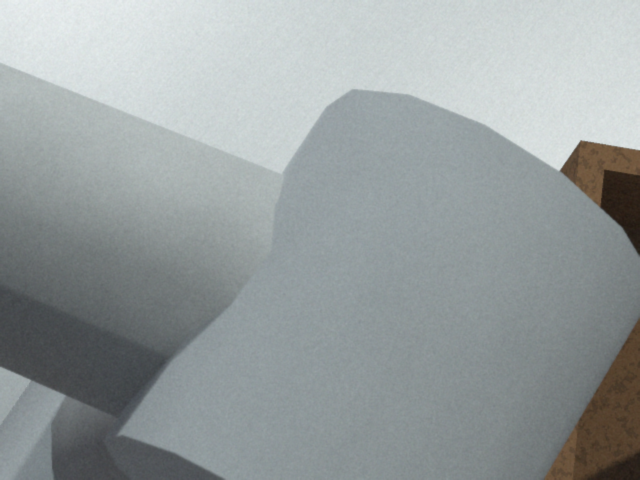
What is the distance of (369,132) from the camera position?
0.466m

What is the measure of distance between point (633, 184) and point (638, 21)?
122 millimetres

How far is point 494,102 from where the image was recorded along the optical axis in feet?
3.294

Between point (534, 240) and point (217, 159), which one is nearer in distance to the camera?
point (534, 240)

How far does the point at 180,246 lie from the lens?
464 mm

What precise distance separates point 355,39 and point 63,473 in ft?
1.220

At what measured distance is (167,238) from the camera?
0.465 m

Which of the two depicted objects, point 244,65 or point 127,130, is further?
point 244,65

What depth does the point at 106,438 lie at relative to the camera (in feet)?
1.537

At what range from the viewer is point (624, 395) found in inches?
38.11

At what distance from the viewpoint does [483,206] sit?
0.451 m

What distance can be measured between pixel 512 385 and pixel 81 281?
0.096 m

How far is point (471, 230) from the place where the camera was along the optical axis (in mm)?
450

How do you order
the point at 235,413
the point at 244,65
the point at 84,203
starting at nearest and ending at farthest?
1. the point at 235,413
2. the point at 84,203
3. the point at 244,65

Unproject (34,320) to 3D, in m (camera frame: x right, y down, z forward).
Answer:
(-0.063, 0.018, 0.474)

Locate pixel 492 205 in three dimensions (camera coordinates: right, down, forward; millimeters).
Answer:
(36, -7, 452)

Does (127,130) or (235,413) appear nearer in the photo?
(235,413)

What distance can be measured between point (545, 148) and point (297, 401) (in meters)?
0.580

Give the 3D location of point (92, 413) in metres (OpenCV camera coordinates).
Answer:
(-0.068, 0.052, 0.640)

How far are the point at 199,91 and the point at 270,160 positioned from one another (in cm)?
4.6

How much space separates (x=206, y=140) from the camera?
3.226 ft

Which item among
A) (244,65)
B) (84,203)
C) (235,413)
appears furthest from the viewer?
(244,65)

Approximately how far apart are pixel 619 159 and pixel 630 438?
13.0cm
